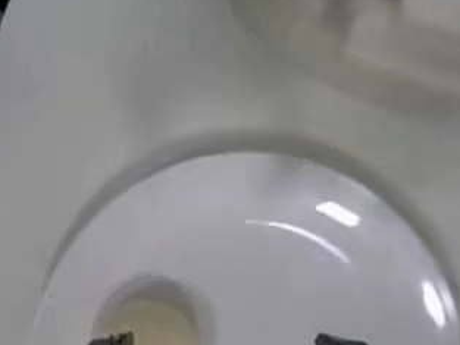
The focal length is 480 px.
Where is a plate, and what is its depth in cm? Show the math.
Position in the image: (318, 253)
Opposite edges: (53, 270), (438, 270)
Span in the image = 438 - 53 = 385 px
True span: about 28.9 cm
Depth = focal length * true span / span in the image = 480 * 28.9 / 385 = 36.0 cm
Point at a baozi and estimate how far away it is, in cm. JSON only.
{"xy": [150, 335], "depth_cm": 35.8}
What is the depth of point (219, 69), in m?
0.378
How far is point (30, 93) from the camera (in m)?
0.368
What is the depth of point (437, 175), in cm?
38.4
